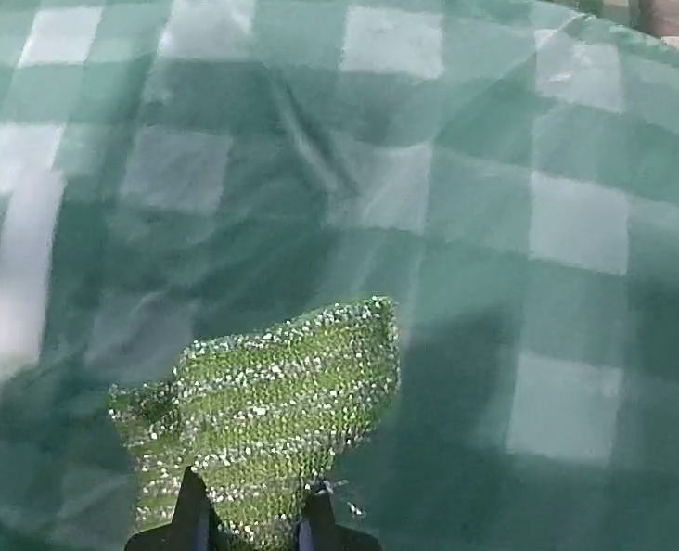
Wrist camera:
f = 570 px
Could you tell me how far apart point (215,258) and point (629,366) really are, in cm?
13.7 cm
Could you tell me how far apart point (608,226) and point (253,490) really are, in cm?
14.2 cm
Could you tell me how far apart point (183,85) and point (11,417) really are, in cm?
13.4 cm
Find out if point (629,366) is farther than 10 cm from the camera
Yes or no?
Yes
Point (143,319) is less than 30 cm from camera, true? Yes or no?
Yes
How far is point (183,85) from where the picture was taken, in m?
0.196 m
